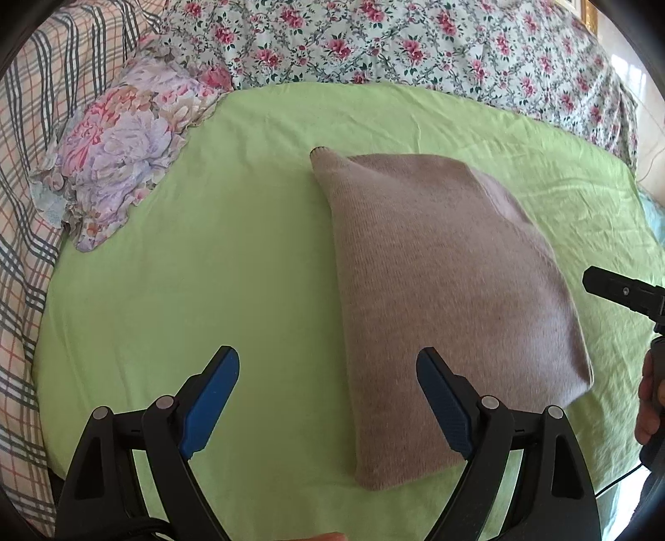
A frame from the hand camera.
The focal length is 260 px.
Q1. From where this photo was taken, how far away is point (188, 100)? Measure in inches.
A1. around 14.2 inches

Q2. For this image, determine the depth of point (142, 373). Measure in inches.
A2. around 7.0 inches

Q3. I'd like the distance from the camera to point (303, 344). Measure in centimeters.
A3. around 19.4 centimeters

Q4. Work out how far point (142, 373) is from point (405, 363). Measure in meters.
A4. around 0.222 meters

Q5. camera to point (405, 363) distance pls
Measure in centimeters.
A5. around 14.3 centimeters

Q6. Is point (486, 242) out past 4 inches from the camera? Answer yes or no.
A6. yes

